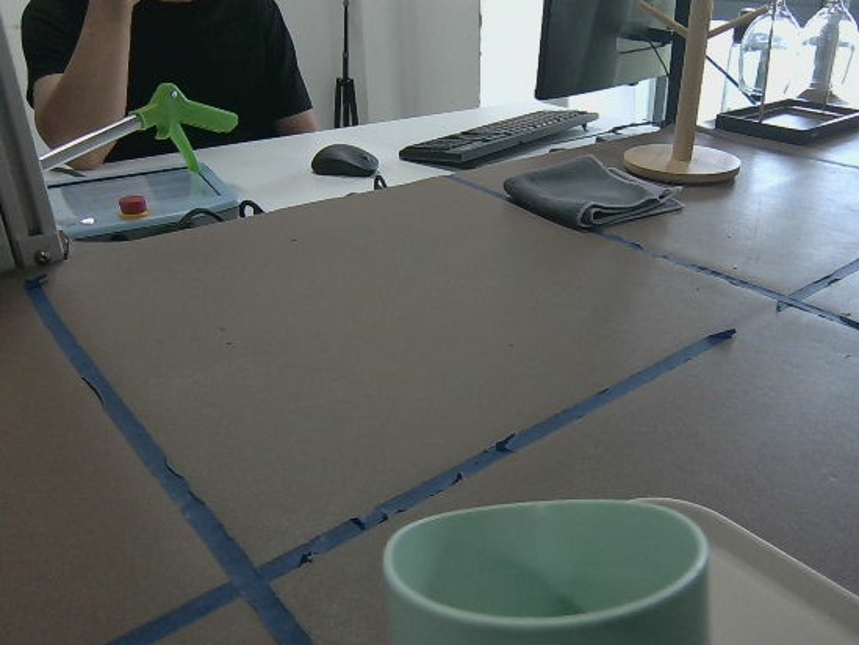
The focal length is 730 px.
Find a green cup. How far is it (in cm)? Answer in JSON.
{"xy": [554, 600], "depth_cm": 17.0}
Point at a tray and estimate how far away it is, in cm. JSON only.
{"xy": [790, 121], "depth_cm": 100.9}
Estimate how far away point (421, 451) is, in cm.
34.8
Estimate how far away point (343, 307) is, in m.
0.487
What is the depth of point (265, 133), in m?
1.459
